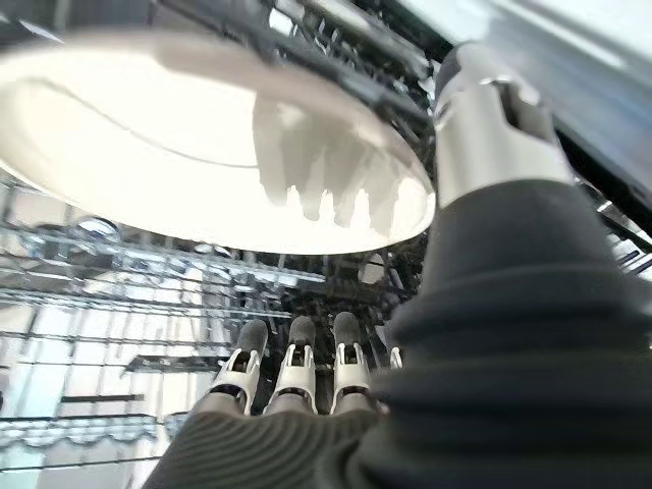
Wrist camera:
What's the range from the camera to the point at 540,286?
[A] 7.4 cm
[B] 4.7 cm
B
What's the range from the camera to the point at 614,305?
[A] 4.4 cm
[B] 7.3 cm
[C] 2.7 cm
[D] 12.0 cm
A
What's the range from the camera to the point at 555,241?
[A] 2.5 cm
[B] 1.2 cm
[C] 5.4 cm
C
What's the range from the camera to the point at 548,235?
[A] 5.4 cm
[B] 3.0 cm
A
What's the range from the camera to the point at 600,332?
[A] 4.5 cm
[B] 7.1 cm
A
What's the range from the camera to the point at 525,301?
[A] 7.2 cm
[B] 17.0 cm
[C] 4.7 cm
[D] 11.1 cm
C
